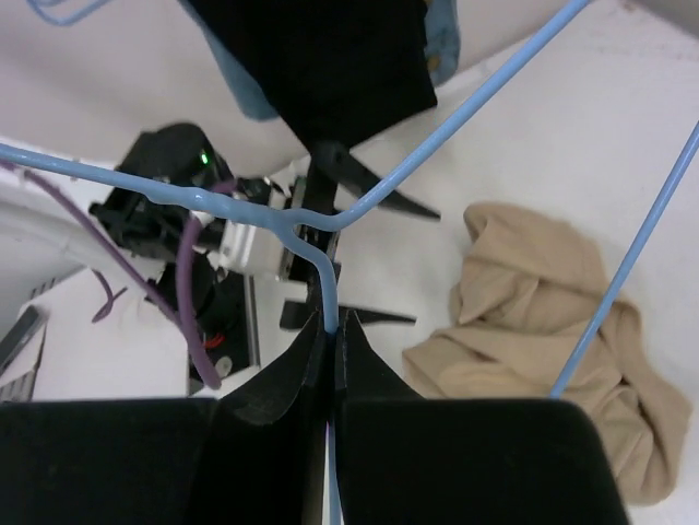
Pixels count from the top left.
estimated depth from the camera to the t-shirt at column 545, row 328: 0.380 m
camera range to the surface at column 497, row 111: 0.645 m
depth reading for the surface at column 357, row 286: 0.585 m
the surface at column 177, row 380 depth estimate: 0.639 m
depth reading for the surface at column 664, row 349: 0.392 m
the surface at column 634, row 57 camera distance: 0.586 m
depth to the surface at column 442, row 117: 0.687 m
